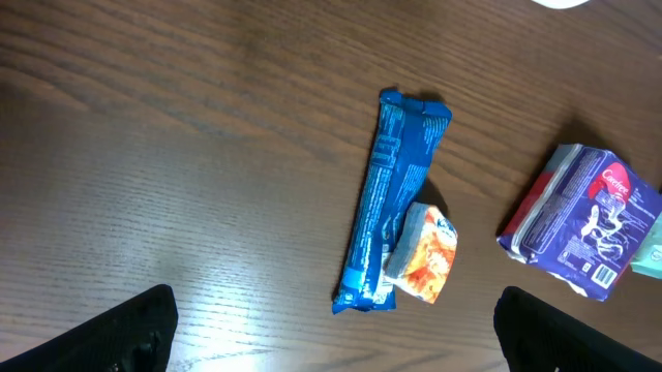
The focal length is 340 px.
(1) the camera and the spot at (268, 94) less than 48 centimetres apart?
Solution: yes
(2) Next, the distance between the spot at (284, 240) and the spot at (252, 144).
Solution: It's about 8.6 centimetres.
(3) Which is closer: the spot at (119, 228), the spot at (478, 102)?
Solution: Closer: the spot at (119, 228)
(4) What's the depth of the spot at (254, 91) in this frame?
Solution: That's 25.4 centimetres.
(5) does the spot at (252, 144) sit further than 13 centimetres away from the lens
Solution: yes
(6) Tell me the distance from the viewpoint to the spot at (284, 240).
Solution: Close to 28.8 centimetres.
